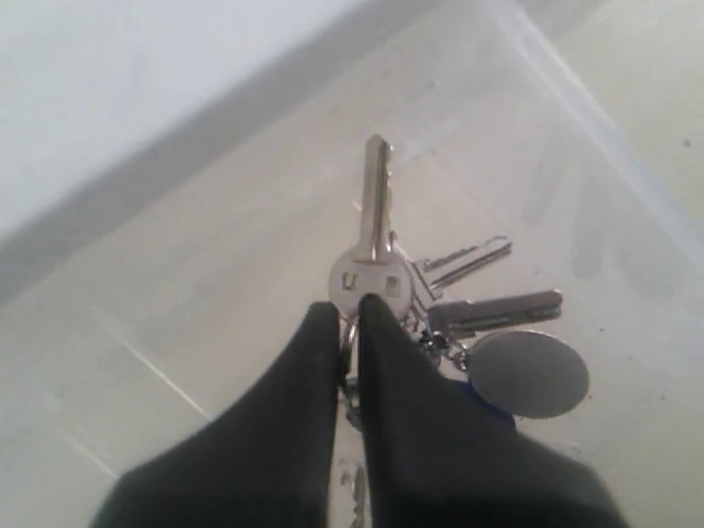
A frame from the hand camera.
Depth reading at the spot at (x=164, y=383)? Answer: Around 294 millimetres
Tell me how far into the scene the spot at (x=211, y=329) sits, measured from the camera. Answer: Around 299 millimetres
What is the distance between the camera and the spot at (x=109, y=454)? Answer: Around 286 millimetres
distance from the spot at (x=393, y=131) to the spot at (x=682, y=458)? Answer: Around 244 millimetres
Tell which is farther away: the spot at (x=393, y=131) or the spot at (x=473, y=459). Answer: The spot at (x=393, y=131)
